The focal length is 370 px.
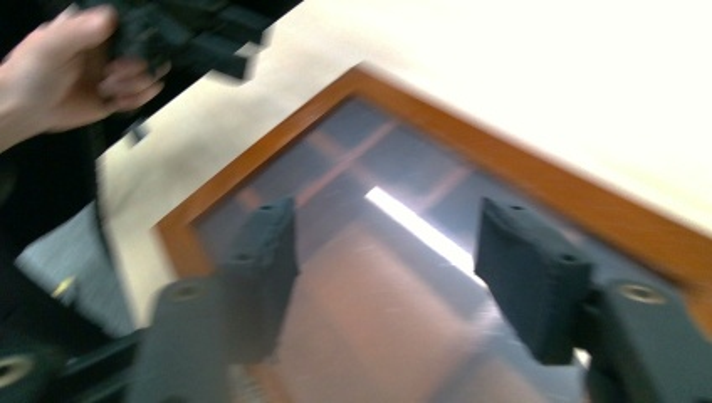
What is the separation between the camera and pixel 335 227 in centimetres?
27.3

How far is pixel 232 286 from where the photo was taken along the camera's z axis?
2.77 inches

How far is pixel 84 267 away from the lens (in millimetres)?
1485

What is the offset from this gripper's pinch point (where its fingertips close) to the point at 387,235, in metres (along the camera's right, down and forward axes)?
(0.013, 0.018, 0.142)

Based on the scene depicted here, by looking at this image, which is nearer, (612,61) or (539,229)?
(539,229)

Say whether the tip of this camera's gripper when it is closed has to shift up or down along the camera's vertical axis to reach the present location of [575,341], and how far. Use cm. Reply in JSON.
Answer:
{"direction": "down", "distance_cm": 2.2}

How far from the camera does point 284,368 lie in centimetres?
22.6

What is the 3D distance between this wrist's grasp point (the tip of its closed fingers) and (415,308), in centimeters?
12.6

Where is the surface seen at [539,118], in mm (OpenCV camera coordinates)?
(137, -61, 270)

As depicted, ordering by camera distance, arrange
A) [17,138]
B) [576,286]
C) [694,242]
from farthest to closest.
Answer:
[17,138] → [694,242] → [576,286]

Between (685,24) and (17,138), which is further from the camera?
(17,138)

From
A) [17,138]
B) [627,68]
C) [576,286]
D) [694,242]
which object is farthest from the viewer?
[17,138]

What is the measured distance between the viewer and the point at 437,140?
286 mm

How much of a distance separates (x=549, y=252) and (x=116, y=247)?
1.244 ft

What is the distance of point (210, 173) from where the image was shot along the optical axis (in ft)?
1.183

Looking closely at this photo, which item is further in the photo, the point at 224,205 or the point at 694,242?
the point at 224,205

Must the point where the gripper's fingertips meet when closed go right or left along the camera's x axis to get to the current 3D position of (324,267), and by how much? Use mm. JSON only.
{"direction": "left", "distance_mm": 30}

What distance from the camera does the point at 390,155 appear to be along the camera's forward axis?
29.4 centimetres

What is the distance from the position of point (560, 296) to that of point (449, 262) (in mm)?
162

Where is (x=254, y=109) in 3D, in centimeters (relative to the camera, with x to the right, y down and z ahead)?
(-11.0, -10.0, 39.9)

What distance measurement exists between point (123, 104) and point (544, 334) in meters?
0.355

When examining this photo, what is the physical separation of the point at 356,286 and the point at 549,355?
0.568 feet

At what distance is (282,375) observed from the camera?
0.734 ft

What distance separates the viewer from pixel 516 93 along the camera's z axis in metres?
0.290

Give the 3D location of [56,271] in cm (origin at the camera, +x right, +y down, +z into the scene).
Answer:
(-126.7, 29.7, 153.3)

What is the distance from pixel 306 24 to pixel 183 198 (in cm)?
27.2

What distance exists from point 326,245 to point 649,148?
0.221 m
